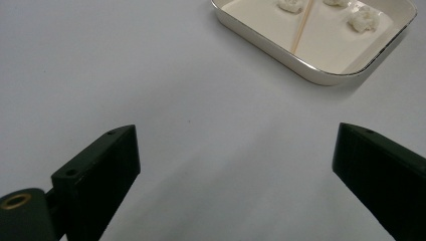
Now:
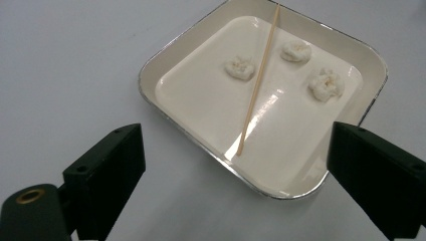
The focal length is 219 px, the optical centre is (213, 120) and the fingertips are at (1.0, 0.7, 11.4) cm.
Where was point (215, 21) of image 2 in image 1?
out of view
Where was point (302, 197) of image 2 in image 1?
[354, 74]
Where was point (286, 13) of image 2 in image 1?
out of view
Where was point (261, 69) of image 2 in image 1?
[308, 8]
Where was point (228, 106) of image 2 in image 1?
[281, 28]
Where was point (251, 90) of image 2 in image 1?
[300, 21]
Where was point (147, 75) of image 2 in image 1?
out of view
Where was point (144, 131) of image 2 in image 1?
[211, 42]
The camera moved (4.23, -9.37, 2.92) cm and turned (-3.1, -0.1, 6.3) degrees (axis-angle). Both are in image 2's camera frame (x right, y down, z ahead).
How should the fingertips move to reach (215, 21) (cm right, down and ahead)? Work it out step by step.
In image 1: out of view, so can't triangulate
Estimated depth ≈ 20.4 cm
Right of the camera = (x - centre x) * depth / focal length = (215 - 213) * 20.4 / 219 = 0.2 cm
Down from the camera = (y - centre y) * depth / focal length = (21 - 120) * 20.4 / 219 = -9.2 cm
Offset = (right, down, depth) - fingertips = (0.2, -9.2, 20.4) - (1.0, 0.7, 11.4) = (-0.8, -9.9, 9.0) cm
Would the fingertips close on that exact spot? no
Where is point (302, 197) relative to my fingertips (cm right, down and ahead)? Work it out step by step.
In image 1: (354, 74)
Lens distortion: small
Corrected for the turn = (354, 74) rotated by (3.1, 0.1, -6.3) degrees = (350, 46)
Shift in y = 46 - 197 = -151 px
Pixels from centre = 46 - 120 = -74 px
Depth = (focal length * move down - pixels from centre * move ahead) / shift = (219 * (-9.37) - (-74) * 2.92) / (-151) = (-2052.03 - (-216.08)) / (-151) = -1835.95 / (-151) = 12.2 cm
Right of the camera = (x - centre x) * depth / focal length = (302 - 213) * 12.2 / 219 = 5.0 cm
Down from the camera = (y - centre y) * depth / focal length = (197 - 120) * 12.2 / 219 = 4.3 cm
Offset = (right, down, depth) - fingertips = (5.0, 4.3, 12.2) - (1.0, 0.7, 11.4) = (4.0, 3.6, 0.8) cm
Would the fingertips close on that exact spot? no
